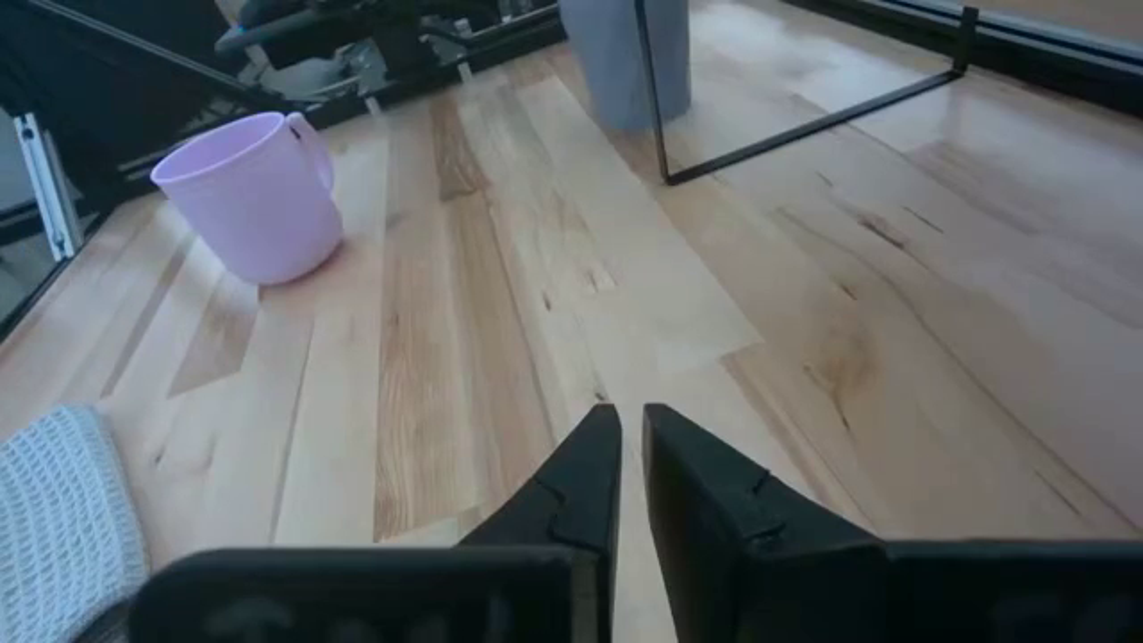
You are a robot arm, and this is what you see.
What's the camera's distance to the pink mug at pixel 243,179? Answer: 0.342 metres
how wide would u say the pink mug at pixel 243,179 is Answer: 0.101 metres
